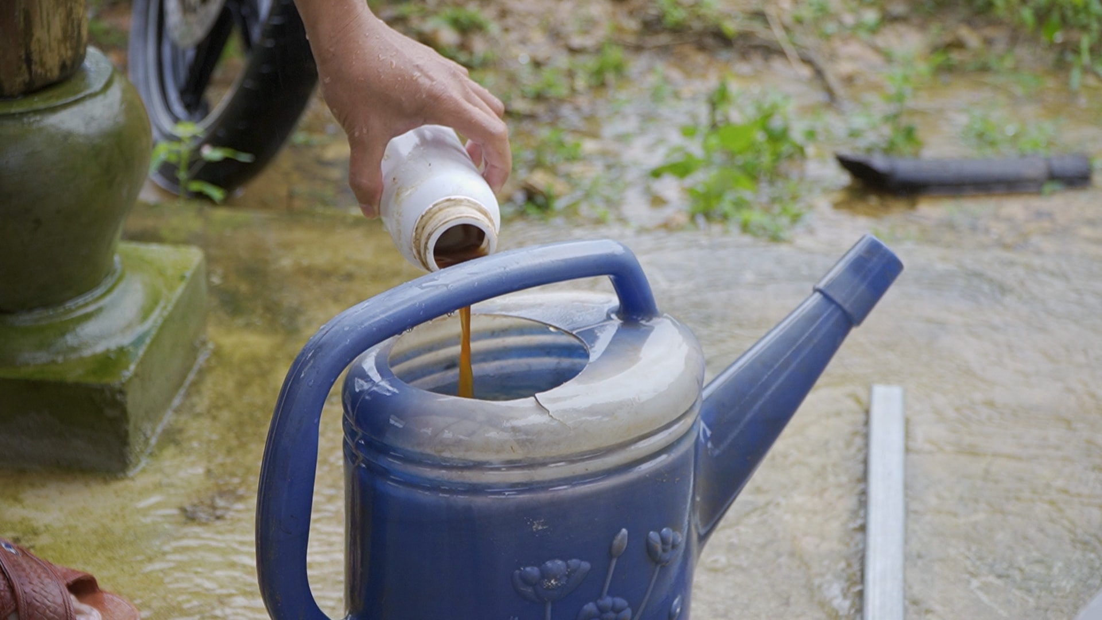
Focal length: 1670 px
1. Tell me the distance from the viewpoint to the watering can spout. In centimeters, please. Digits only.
97.0
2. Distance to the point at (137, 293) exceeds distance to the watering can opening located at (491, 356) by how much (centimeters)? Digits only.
38.5
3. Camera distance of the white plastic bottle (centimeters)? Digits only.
86.4
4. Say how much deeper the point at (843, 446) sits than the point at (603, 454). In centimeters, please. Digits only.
46.9
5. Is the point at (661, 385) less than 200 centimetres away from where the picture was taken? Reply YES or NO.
YES
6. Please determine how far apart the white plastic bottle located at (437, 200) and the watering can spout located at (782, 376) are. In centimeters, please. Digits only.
24.1
